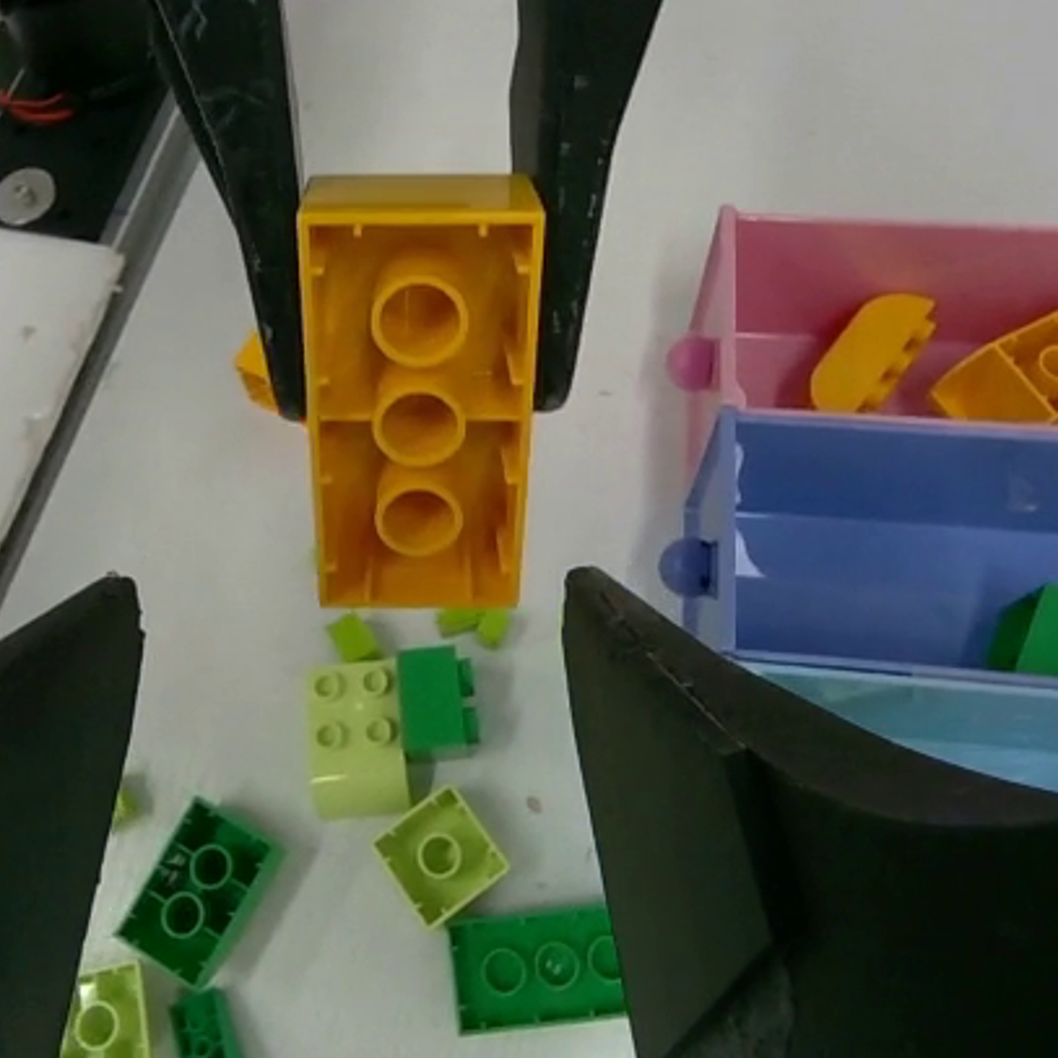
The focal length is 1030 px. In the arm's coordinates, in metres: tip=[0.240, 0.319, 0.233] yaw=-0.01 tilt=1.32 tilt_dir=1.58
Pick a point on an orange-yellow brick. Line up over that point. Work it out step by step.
Orange-yellow brick: at (419, 263)
Spot straight below the gripper: (359, 624)
Offset right in the image ~ 0.012 m
Offset up in the image ~ 0.035 m
Image right, in the arm's axes = (cos(yaw), sin(yaw)) = (cos(-0.01), sin(-0.01)) = (1.000, -0.010)
Image up, in the arm's axes = (-sin(yaw), cos(yaw)) = (0.010, 1.000)
Move = offset right * image right + offset up * image up = 0.012 * (1.000, -0.010) + 0.035 * (0.010, 1.000) = (0.012, 0.035) m
Target = tip + move = (0.240, 0.319) + (0.012, 0.035) = (0.252, 0.354) m
Distance to move = sqrt(0.012**2 + 0.035**2) = 0.037 m
Lined up to begin with (within 0.02 m)? 0.037 >= 0.02, so no
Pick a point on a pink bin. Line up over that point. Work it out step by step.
Pink bin: at (783, 287)
Spot straight below the gripper: (359, 624)
Offset right in the image ~ 0.135 m
Offset up in the image ~ 0.165 m
Image right, in the arm's axes = (cos(yaw), sin(yaw)) = (cos(-0.01), sin(-0.01)) = (1.000, -0.010)
Image up, in the arm's axes = (-sin(yaw), cos(yaw)) = (0.010, 1.000)
Move = offset right * image right + offset up * image up = 0.135 * (1.000, -0.010) + 0.165 * (0.010, 1.000) = (0.137, 0.164) m
Target = tip + move = (0.240, 0.319) + (0.137, 0.164) = (0.377, 0.483) m
Distance to move = sqrt(0.137**2 + 0.164**2) = 0.214 m
Lined up to begin with (within 0.02 m)? 0.214 >= 0.02, so no
